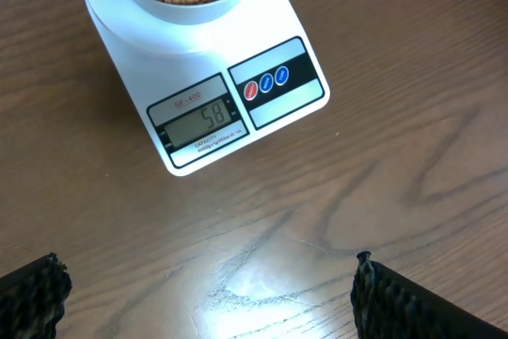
How far is it, along the gripper's heading, from the fingertips to the scale at pixel (215, 60)? Measure in cm. Digits only.
Answer:
18.9
Say the move that gets the fingers lined up with the scale at pixel (215, 60). Measure in cm. Digits only. Count right and up as positive.
Answer:
[0.2, 4.3]
